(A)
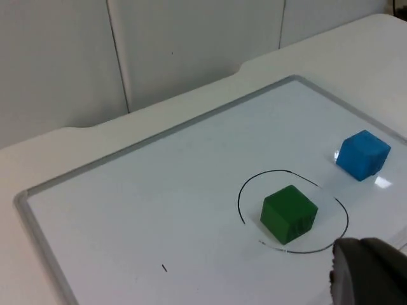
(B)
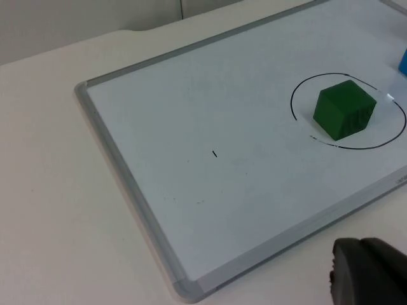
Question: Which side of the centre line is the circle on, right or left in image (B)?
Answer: right

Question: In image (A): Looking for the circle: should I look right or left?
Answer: right

